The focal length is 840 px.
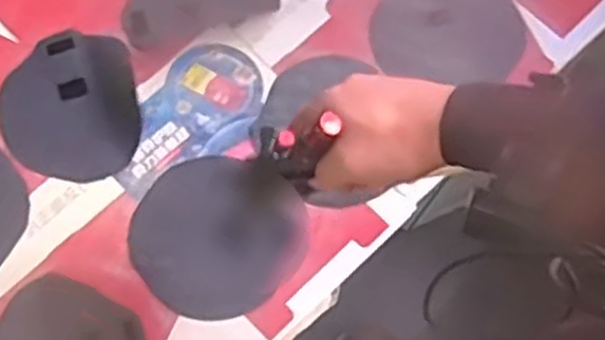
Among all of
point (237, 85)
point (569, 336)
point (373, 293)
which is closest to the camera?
point (569, 336)

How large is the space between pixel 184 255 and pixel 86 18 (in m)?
0.262

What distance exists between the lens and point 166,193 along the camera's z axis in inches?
30.90

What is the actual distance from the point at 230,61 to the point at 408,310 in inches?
33.18

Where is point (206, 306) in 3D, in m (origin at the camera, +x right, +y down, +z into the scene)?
(-0.087, 0.123, 0.756)

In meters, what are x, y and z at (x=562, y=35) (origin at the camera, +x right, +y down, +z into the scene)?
(0.266, -0.138, 0.872)

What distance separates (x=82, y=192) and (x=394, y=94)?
0.354 m

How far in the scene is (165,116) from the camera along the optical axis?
81.2 centimetres

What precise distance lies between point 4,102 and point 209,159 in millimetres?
206

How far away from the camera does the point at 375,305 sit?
154.0 centimetres

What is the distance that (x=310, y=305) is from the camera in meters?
0.757

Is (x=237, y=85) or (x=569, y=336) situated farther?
(x=237, y=85)

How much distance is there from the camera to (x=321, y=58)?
835 millimetres

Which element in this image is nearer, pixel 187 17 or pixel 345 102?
pixel 345 102

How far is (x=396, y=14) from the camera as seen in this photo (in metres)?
0.856

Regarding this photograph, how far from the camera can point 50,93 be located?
31.79 inches

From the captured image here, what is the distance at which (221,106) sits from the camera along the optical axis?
82.0 cm

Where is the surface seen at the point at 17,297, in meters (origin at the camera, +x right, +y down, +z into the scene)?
(-0.253, 0.113, 0.741)

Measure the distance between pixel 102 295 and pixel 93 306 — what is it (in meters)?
0.025

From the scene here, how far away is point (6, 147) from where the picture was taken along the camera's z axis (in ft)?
2.603

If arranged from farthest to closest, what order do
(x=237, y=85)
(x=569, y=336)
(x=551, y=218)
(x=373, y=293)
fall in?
(x=373, y=293)
(x=237, y=85)
(x=569, y=336)
(x=551, y=218)

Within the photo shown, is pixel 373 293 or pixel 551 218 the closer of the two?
pixel 551 218

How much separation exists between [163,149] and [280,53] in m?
0.150
